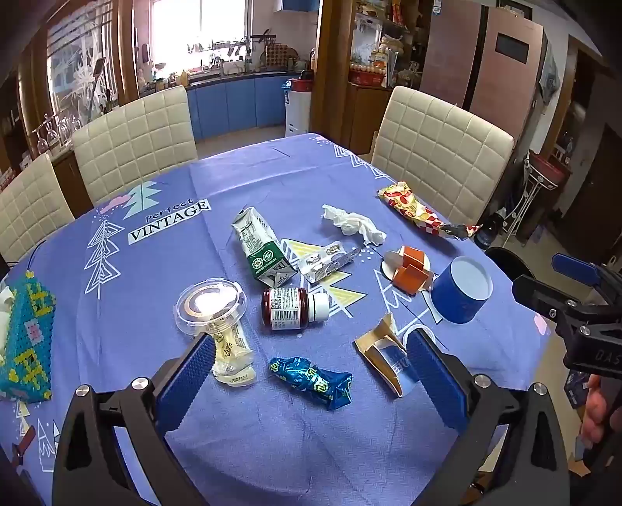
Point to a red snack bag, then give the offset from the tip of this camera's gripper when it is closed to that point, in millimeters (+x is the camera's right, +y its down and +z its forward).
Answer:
[420, 212], offset (197, -128, 260)

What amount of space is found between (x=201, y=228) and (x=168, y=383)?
0.34m

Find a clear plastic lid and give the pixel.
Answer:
(210, 306)

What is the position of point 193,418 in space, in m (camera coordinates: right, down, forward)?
(-0.120, 0.157, 0.185)

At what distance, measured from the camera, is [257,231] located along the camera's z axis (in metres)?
0.28

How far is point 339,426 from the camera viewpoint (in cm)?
19.4

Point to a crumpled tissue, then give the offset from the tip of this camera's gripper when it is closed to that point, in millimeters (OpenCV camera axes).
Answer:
(354, 224), offset (63, -93, 207)

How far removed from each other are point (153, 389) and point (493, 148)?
67.9 cm

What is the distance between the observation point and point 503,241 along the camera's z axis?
1.53 metres

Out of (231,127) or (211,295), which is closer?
(211,295)

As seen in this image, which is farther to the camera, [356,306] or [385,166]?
[385,166]

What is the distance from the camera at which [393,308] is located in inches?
11.24

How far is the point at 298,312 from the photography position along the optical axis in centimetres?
23.4

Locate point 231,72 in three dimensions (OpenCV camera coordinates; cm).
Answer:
(-106.9, -259.5, 231.6)

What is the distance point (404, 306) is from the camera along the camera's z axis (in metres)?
0.29

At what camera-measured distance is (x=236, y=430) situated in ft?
0.60

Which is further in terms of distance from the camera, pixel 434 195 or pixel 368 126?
pixel 368 126

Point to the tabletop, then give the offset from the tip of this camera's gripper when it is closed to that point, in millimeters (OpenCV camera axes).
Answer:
(241,171), offset (-152, -238, 350)

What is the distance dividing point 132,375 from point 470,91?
1925 mm

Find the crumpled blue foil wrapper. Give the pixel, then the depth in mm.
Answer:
(311, 378), 194 mm

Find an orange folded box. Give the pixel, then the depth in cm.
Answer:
(408,269), 28.6 cm

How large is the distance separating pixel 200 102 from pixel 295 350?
120.57 inches

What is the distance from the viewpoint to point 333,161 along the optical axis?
1.728 feet
